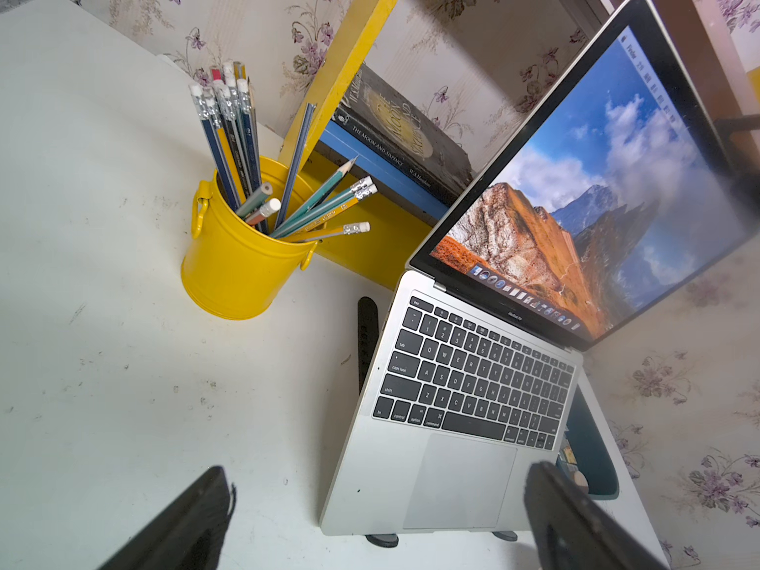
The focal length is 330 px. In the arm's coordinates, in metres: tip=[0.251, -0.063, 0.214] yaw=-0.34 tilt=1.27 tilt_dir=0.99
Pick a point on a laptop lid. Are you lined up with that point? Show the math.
Laptop lid: pixel (596, 214)
Spot straight below the gripper: (189, 548)
Error right in the image ≈ 0.179 m
Error up in the image ≈ 0.200 m
Image right, in the arm's axes = (cos(yaw), sin(yaw)) = (cos(-0.34), sin(-0.34)) = (0.943, -0.333)
Image up, in the arm's axes = (-sin(yaw), cos(yaw)) = (0.333, 0.943)
Move = error right · image right + error up · image up = 0.179 · (0.943, -0.333) + 0.200 · (0.333, 0.943) = (0.235, 0.129) m
Goal = tip + move = (0.251, -0.063) + (0.235, 0.129) = (0.486, 0.066) m
Length of the move = √(0.235² + 0.129²) = 0.268 m
Lined up (within 0.02 m)? 0.268 ≥ 0.02, so no
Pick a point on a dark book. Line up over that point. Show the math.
Dark book: pixel (376, 113)
Spot straight below the gripper: (189, 548)
Error right in the image ≈ 0.030 m
Error up in the image ≈ 0.368 m
Image right, in the arm's axes = (cos(yaw), sin(yaw)) = (cos(-0.34), sin(-0.34)) = (0.943, -0.333)
Image up, in the arm's axes = (-sin(yaw), cos(yaw)) = (0.333, 0.943)
Move = error right · image right + error up · image up = 0.030 · (0.943, -0.333) + 0.368 · (0.333, 0.943) = (0.151, 0.337) m
Goal = tip + move = (0.251, -0.063) + (0.151, 0.337) = (0.402, 0.274) m
Length of the move = √(0.151² + 0.337²) = 0.369 m
Lined up before moving (within 0.02 m)? 0.369 ≥ 0.02, so no
